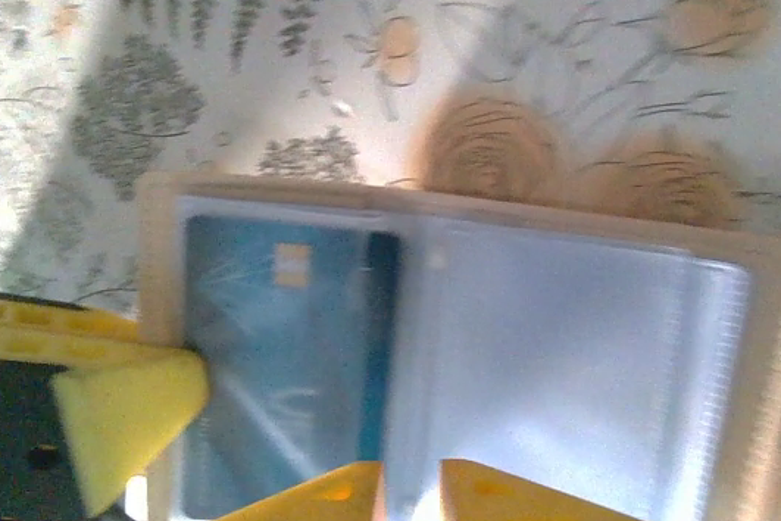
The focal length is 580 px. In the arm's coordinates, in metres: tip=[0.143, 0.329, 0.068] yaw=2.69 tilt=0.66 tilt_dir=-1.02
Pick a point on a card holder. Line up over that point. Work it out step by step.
Card holder: at (771, 361)
Where the gripper would land: (523, 406)
Gap right in the image ≈ 0.048 m
Gap up in the image ≈ 0.016 m
Image right, in the arm's axes = (cos(yaw), sin(yaw)) = (cos(2.69), sin(2.69)) = (-0.900, 0.436)
Image up, in the arm's axes = (-sin(yaw), cos(yaw)) = (-0.436, -0.900)
Move = gap right * image right + gap up * image up = 0.048 * (-0.900, 0.436) + 0.016 * (-0.436, -0.900) = (-0.050, 0.007) m
Goal = tip + move = (0.143, 0.329) + (-0.050, 0.007) = (0.093, 0.336) m
Length of the move = sqrt((-0.050)^2 + 0.007^2) = 0.050 m
Lined up to begin with (within 0.02 m)? 0.050 >= 0.02, so no
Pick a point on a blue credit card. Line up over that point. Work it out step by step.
Blue credit card: at (284, 361)
Where the gripper would land: (523, 406)
Gap right in the image ≈ -0.056 m
Gap up in the image ≈ 0.007 m
Image right, in the arm's axes = (cos(yaw), sin(yaw)) = (cos(2.69), sin(2.69)) = (-0.900, 0.436)
Image up, in the arm's axes = (-sin(yaw), cos(yaw)) = (-0.436, -0.900)
Move = gap right * image right + gap up * image up = -0.056 * (-0.900, 0.436) + 0.007 * (-0.436, -0.900) = (0.047, -0.031) m
Goal = tip + move = (0.143, 0.329) + (0.047, -0.031) = (0.190, 0.298) m
Length of the move = sqrt(0.047^2 + (-0.031)^2) = 0.056 m
Lined up to begin with (within 0.02 m)? 0.056 >= 0.02, so no
